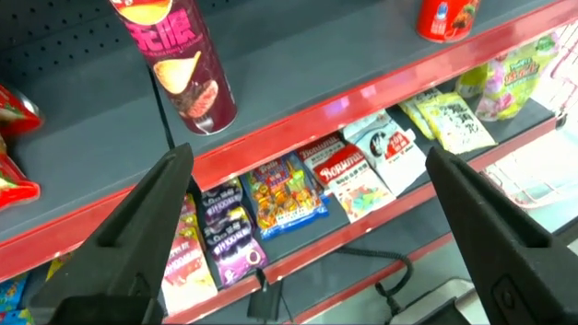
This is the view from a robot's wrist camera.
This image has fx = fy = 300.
Of point 494,255 and point 15,78, which sits deeper in the scene?
point 15,78
Of point 344,84 and point 415,121, which sits deeper in the scene?
point 415,121
Of point 510,186 and point 401,62, which sits deeper in the scene?
point 510,186
Is it more than 70 centimeters from the camera to point 530,166?
yep
